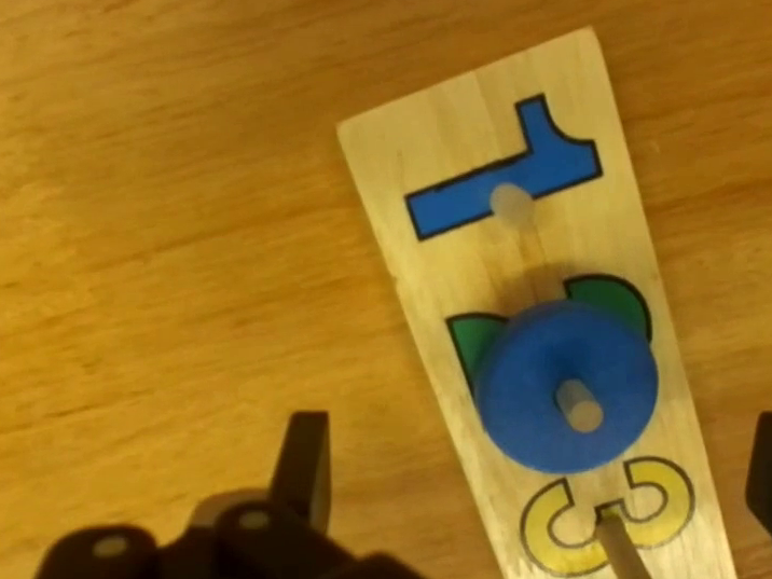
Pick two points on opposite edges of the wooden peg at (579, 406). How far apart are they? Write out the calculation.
Physical size ≈ 1.1 cm
Endpoints: (567, 381), (592, 431)
Size in pixels = √((592 - 567)² + (431 - 381)²) = 56 px
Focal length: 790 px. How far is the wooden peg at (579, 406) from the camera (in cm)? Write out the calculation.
Distance from the camera = focal length × physical size / size in pixels = 790 × 1.1 / 56 = 15.5 cm
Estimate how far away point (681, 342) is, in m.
0.176
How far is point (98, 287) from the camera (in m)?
0.168
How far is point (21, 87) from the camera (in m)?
0.154
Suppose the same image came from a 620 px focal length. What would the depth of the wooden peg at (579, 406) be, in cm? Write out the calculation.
Distance from the camera = focal length × physical size / size in pixels = 620 × 1.1 / 56 = 12.2 cm
